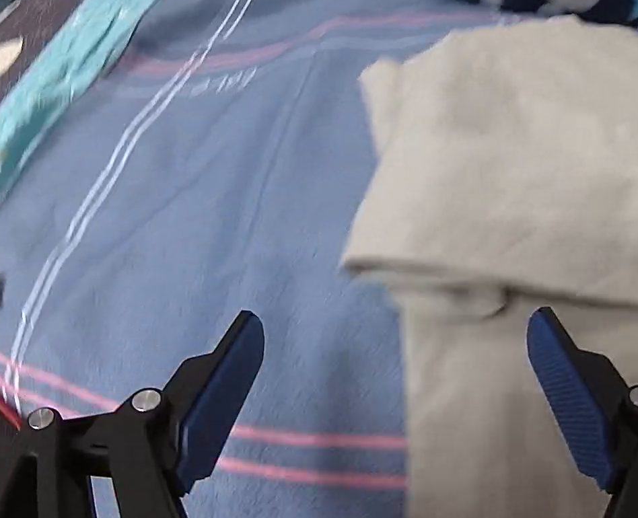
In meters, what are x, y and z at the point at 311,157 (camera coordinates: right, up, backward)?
(-0.005, 0.056, -0.224)

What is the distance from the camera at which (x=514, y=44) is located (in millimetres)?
238

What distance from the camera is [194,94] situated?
339mm

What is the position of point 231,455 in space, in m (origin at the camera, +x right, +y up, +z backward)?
(-0.036, -0.075, -0.143)

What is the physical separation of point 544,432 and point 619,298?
0.202 feet

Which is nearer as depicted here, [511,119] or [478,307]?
[478,307]

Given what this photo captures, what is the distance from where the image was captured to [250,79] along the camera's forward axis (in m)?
0.325

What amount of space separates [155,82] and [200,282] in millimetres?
267

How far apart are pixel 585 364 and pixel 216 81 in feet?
1.177

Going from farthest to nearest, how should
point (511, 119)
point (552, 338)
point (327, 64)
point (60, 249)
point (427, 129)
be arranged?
point (327, 64)
point (60, 249)
point (511, 119)
point (427, 129)
point (552, 338)

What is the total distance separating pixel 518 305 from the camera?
13.8 cm

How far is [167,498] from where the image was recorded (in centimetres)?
5.8

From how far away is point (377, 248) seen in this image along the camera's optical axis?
14.0cm

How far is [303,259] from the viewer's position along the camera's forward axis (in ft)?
0.609

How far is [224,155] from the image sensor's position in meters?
0.262

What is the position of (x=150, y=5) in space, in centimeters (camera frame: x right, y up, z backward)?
(-22.0, 28.9, -40.2)

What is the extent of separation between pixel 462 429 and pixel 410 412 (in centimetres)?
1.8

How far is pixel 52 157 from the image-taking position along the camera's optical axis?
0.300m

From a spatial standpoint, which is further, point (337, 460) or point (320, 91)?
point (320, 91)

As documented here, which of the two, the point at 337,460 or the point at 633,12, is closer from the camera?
the point at 337,460

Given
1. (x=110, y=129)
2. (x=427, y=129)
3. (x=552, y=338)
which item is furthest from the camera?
(x=110, y=129)

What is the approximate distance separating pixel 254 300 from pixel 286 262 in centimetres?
2.3

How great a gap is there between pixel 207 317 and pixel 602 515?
0.576ft
